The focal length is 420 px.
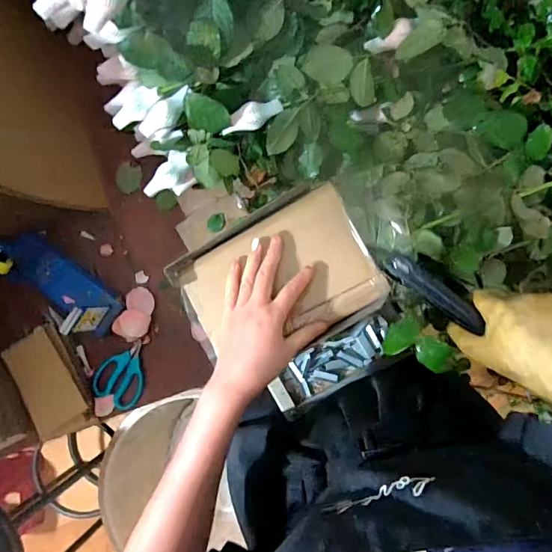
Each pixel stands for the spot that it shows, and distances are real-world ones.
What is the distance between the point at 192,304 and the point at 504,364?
334 millimetres

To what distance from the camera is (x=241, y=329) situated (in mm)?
447

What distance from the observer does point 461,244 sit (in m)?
0.486

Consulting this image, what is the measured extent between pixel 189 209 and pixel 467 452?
48.1 centimetres

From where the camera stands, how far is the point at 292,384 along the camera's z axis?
62.8 cm

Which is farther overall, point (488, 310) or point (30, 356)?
point (30, 356)

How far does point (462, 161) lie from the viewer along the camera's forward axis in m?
0.474

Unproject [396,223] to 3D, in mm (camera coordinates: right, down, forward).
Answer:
(140, -61, 486)

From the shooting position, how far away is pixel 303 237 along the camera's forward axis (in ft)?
1.618

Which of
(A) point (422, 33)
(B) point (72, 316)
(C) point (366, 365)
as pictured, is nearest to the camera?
(A) point (422, 33)

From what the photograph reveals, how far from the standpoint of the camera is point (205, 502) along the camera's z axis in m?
0.405

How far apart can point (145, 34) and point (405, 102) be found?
0.330 m

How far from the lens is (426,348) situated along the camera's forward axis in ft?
1.572

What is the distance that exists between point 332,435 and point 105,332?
38.3 cm

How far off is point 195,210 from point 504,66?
1.478ft

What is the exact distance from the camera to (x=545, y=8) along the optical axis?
0.515 m

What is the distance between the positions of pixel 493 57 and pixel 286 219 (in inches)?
12.98

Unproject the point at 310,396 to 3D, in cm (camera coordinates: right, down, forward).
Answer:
(5.1, 18.1, 63.0)

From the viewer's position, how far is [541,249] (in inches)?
19.72

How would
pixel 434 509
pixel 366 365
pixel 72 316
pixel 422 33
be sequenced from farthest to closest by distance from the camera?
pixel 366 365
pixel 72 316
pixel 422 33
pixel 434 509

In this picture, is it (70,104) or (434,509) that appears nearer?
(434,509)

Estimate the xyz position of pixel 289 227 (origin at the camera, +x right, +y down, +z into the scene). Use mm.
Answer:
(16, -57, 495)
